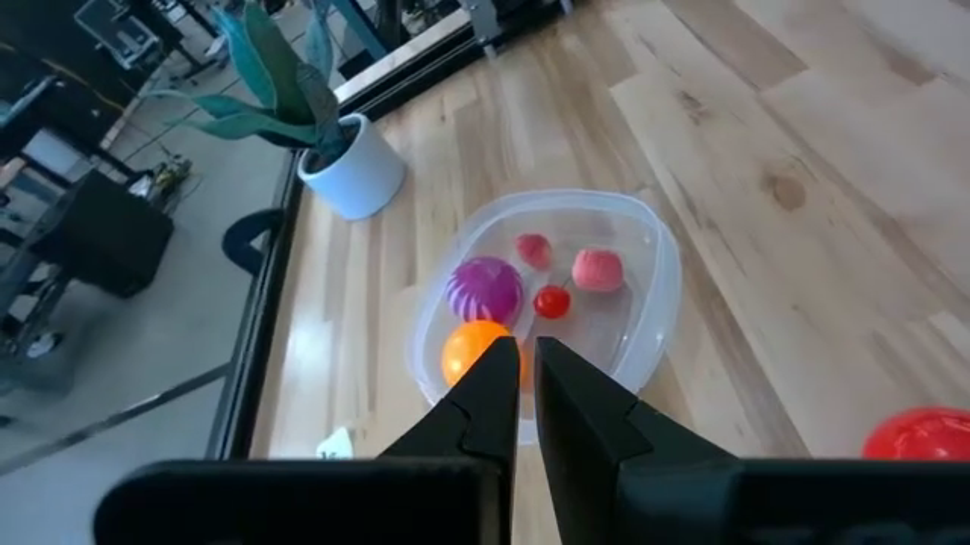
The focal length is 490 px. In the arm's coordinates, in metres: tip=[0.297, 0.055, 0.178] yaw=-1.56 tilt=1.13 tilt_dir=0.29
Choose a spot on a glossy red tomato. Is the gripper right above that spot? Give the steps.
Glossy red tomato: at (925, 433)
Where the gripper would land: (705, 535)
Offset right in the image ≈ 0.093 m
Offset up in the image ≈ 0.019 m
Image right, in the arm's axes = (cos(yaw), sin(yaw)) = (cos(-1.56), sin(-1.56)) = (0.011, -1.000)
Image up, in the arm's axes = (-sin(yaw), cos(yaw)) = (1.000, 0.011)
Move = offset right × image right + offset up × image up = 0.093 × (0.011, -1.000) + 0.019 × (1.000, 0.011) = (0.020, -0.093) m
New position = tip + move = (0.297, 0.055) + (0.020, -0.093) = (0.317, -0.038) m
Length of the move = √(0.020² + (-0.093)²) = 0.095 m
Lined up (within 0.02 m)? 0.095 ≥ 0.02, so no
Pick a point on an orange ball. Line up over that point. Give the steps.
Orange ball: at (476, 333)
Where the gripper would land: (705, 535)
Offset right in the image ≈ -0.099 m
Offset up in the image ≈ 0.119 m
Image right, in the arm's axes = (cos(yaw), sin(yaw)) = (cos(-1.56), sin(-1.56)) = (0.011, -1.000)
Image up, in the arm's axes = (-sin(yaw), cos(yaw)) = (1.000, 0.011)
Move = offset right × image right + offset up × image up = -0.099 × (0.011, -1.000) + 0.119 × (1.000, 0.011) = (0.118, 0.100) m
New position = tip + move = (0.297, 0.055) + (0.118, 0.100) = (0.415, 0.155) m
Length of the move = √(0.118² + 0.100²) = 0.155 m
Lined up already (within 0.02 m)? 0.155 ≥ 0.02, so no
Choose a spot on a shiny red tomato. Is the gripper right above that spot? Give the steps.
Shiny red tomato: at (550, 303)
Where the gripper would land: (705, 535)
Offset right in the image ≈ -0.055 m
Offset up in the image ≈ 0.142 m
Image right, in the arm's axes = (cos(yaw), sin(yaw)) = (cos(-1.56), sin(-1.56)) = (0.011, -1.000)
Image up, in the arm's axes = (-sin(yaw), cos(yaw)) = (1.000, 0.011)
Move = offset right × image right + offset up × image up = -0.055 × (0.011, -1.000) + 0.142 × (1.000, 0.011) = (0.141, 0.057) m
New position = tip + move = (0.297, 0.055) + (0.141, 0.057) = (0.438, 0.112) m
Length of the move = √(0.141² + 0.057²) = 0.152 m
Lined up (within 0.02 m)? 0.152 ≥ 0.02, so no
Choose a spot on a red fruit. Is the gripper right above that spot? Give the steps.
Red fruit: at (534, 249)
Where the gripper would land: (705, 535)
Offset right in the image ≈ -0.063 m
Offset up in the image ≈ 0.192 m
Image right, in the arm's axes = (cos(yaw), sin(yaw)) = (cos(-1.56), sin(-1.56)) = (0.011, -1.000)
Image up, in the arm's axes = (-sin(yaw), cos(yaw)) = (1.000, 0.011)
Move = offset right × image right + offset up × image up = -0.063 × (0.011, -1.000) + 0.192 × (1.000, 0.011) = (0.191, 0.065) m
New position = tip + move = (0.297, 0.055) + (0.191, 0.065) = (0.488, 0.120) m
Length of the move = √(0.191² + 0.065²) = 0.202 m
Lined up (within 0.02 m)? 0.202 ≥ 0.02, so no
